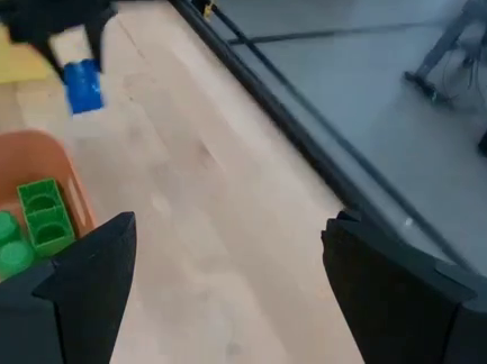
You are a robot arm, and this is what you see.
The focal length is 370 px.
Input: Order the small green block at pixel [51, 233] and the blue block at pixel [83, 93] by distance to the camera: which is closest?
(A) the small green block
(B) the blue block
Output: A
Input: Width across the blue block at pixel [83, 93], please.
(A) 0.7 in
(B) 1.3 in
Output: B
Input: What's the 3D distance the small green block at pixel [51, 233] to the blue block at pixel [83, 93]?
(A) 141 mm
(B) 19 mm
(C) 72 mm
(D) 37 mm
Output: A
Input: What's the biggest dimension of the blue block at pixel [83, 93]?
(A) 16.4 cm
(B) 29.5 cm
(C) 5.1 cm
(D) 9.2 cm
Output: C
